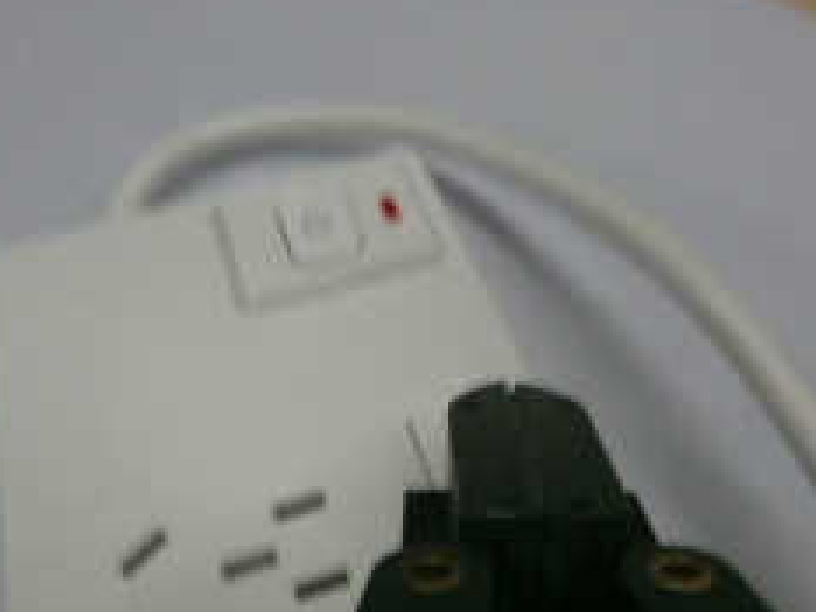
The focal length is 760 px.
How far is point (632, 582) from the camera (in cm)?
6.8
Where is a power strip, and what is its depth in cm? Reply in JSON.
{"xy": [246, 337], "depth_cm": 12.8}
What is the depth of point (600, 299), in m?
0.17
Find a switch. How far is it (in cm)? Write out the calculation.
Pixel: (316, 225)
Edges: (281, 229), (355, 229)
Apparent size = 355 - 281 = 74 px
Actual size ≈ 1.3 cm
Depth = focal length * actual size / apparent size = 760 * 1.3 / 74 = 13.4 cm
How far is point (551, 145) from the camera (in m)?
0.19
